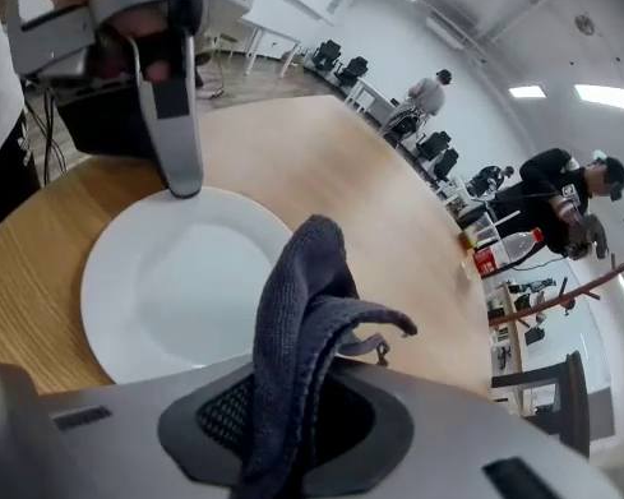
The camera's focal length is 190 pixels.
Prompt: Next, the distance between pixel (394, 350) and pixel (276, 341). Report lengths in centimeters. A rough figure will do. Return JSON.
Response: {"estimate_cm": 17}

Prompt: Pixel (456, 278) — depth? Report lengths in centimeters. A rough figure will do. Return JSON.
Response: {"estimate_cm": 39}

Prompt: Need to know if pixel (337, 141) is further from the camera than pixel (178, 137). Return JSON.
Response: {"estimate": true}

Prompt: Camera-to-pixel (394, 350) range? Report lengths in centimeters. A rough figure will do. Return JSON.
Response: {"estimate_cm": 18}

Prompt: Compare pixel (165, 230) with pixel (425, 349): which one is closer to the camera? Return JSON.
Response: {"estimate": "pixel (165, 230)"}

